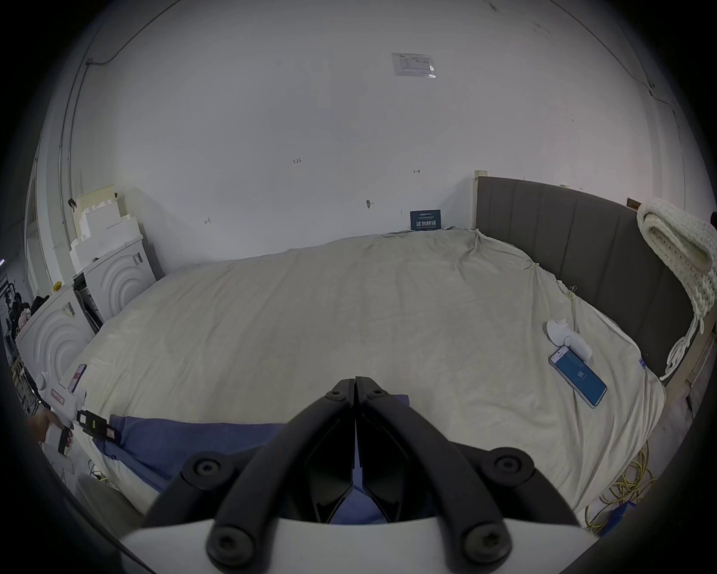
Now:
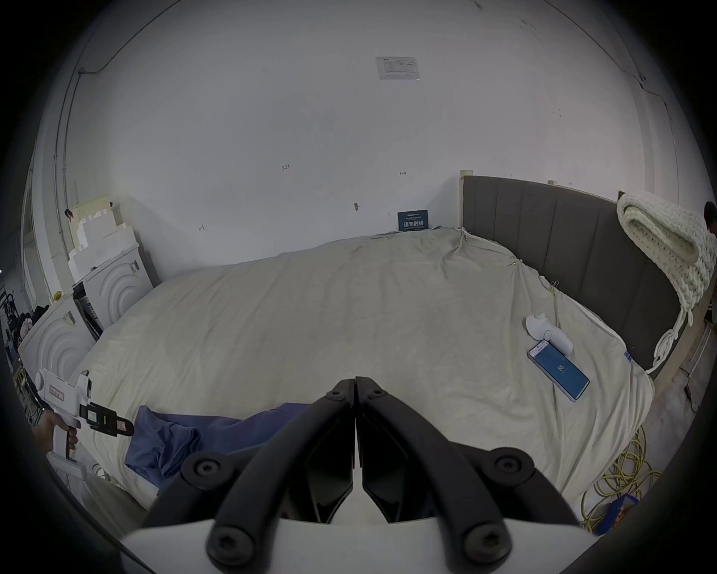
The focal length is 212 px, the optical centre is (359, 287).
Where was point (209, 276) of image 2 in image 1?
[214, 271]
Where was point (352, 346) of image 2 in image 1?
[370, 348]
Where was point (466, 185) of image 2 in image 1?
[481, 186]
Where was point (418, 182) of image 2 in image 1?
[432, 181]
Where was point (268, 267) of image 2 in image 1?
[276, 263]
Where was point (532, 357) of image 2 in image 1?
[554, 363]
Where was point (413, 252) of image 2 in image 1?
[427, 252]
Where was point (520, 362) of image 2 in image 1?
[542, 368]
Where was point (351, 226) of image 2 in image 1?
[362, 223]
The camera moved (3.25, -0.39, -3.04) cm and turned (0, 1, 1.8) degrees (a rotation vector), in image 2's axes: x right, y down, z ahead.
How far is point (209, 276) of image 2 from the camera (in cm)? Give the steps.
Match in image 1: (214, 271)
Lens distortion: too large to triangulate
Depth by eye ≈ 99.4 cm
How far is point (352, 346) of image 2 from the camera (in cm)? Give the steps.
Match in image 1: (370, 348)
Lens distortion: small
Without the rotation = (370, 348) rotated by (0, -1, -1.8) degrees = (368, 348)
Shift in x = 368 - 352 = 16 px
Pixels from centre = 368 - 359 = 9 px
Depth = (focal length × move right - pixels from centre × move ahead) / shift = (212 × 3.25 - 9 × (-3.04)) / 16 = (689 - (-27.36)) / 16 = 716.36 / 16 = 44.8 cm
